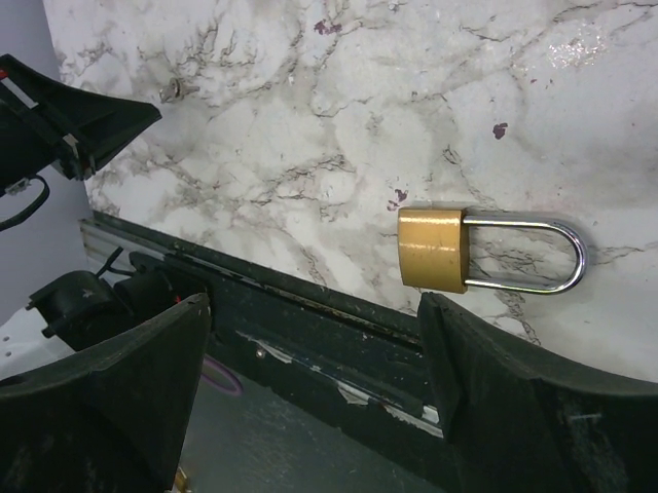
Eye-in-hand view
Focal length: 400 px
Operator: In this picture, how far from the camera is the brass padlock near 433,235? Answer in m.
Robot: That's 0.261 m.
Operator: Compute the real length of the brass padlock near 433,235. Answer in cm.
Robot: 11.0 cm, roughly.
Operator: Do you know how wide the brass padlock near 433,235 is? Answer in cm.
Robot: Somewhere near 4.6 cm.
